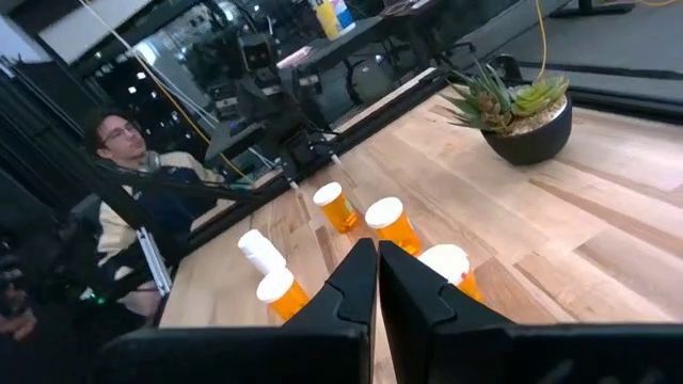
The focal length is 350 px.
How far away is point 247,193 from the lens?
2.504 ft

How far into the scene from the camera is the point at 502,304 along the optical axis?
307mm

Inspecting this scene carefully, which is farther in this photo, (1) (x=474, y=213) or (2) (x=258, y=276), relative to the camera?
(2) (x=258, y=276)

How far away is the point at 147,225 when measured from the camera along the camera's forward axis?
73.2 cm

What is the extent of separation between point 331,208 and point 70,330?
705mm

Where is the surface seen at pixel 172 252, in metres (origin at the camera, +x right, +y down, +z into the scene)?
(-0.386, 0.132, 0.762)

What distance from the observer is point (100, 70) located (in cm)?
284.8

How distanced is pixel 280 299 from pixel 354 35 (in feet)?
3.43

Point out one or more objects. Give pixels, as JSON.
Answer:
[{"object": "seated person", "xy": [121, 139]}]

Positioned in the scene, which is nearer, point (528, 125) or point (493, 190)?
point (528, 125)

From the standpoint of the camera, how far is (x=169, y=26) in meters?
2.93

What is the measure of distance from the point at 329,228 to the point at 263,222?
20.7 centimetres

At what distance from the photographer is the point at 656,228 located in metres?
0.29

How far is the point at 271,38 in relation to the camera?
0.55 meters

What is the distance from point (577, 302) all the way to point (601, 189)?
13.6 centimetres

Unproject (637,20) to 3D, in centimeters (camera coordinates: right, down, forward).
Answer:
(192.8, -114.3, 229.2)

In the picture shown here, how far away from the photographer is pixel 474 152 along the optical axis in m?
0.51

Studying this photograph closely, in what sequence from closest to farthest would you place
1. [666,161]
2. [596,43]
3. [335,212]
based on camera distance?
[666,161] < [335,212] < [596,43]
